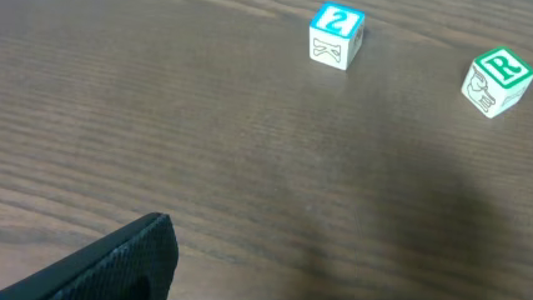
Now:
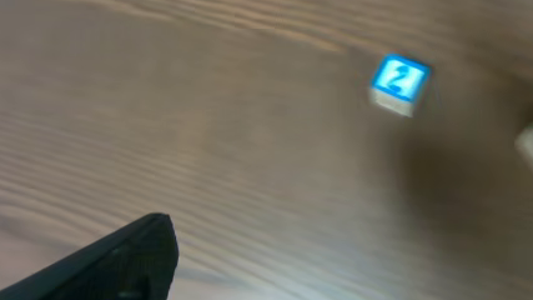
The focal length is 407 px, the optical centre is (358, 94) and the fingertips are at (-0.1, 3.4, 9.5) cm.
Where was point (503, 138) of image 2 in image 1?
[443, 88]
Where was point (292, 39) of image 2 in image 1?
[222, 5]
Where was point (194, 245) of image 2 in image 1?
[69, 202]
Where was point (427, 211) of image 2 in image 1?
[367, 155]
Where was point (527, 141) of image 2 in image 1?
[467, 86]
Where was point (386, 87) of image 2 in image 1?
[325, 28]
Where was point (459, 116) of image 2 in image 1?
[397, 68]
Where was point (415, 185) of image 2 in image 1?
[354, 129]
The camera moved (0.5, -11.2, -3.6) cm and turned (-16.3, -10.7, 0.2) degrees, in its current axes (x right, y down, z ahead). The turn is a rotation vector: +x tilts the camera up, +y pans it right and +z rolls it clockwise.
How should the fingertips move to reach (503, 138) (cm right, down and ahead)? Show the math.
Same point in image 1: (443, 88)
Lens distortion: small
With the camera's turn undone = (443, 88) rotated by (16.3, 10.7, -0.2) degrees = (533, -37)
Parallax in y = -37 - 138 = -175 px
Pixels from centre = -37 - 94 = -131 px
Depth = (focal length · move down - pixels from centre · move ahead) / parallax = (407 · (-11.2) - (-131) · (-3.6)) / (-175) = (-4558.4 - 471.6) / (-175) = -5030 / (-175) = 28.7 cm
Right of the camera = (x - centre x) · depth / focal length = (503 - 358) · 28.7 / 407 = 10.2 cm
Down from the camera = (y - centre y) · depth / focal length = (138 - 94) · 28.7 / 407 = 3.1 cm
Offset = (right, down, depth) - fingertips = (10.2, 3.1, 28.7) - (-0.1, 3.4, 9.5) = (10.3, -0.3, 19.2) cm
Is that point where the fingertips would close? no
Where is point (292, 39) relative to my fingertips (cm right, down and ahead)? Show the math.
Same point in image 1: (222, 5)
Lens distortion: small
With the camera's turn undone = (222, 5) rotated by (16.3, 10.7, -0.2) degrees = (292, -120)
Parallax in y = -120 - 39 = -159 px
Pixels from centre = -120 - 94 = -214 px
Depth = (focal length · move down - pixels from centre · move ahead) / parallax = (407 · (-11.2) - (-214) · (-3.6)) / (-159) = (-4558.4 - 770.4) / (-159) = -5328.8 / (-159) = 33.5 cm
Right of the camera = (x - centre x) · depth / focal length = (292 - 358) · 33.5 / 407 = -5.4 cm
Down from the camera = (y - centre y) · depth / focal length = (39 - 94) · 33.5 / 407 = -4.5 cm
Offset = (right, down, depth) - fingertips = (-5.4, -4.5, 33.5) - (-0.1, 3.4, 9.5) = (-5.3, -7.9, 24.0) cm
Is that point where the fingertips would close? no
